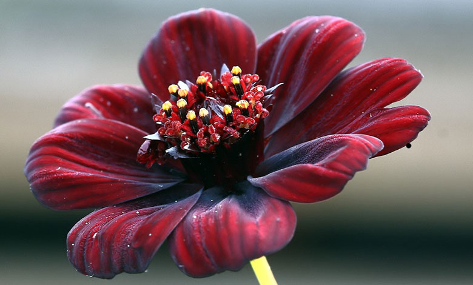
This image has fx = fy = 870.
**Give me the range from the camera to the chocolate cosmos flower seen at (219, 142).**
About 3.6 inches.

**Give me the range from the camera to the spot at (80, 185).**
About 3.6 inches.

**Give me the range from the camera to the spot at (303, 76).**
About 3.9 inches.

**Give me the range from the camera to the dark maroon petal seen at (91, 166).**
About 3.8 inches.

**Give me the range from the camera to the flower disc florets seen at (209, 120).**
About 3.7 inches.

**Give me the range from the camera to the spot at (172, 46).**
About 4.3 inches.

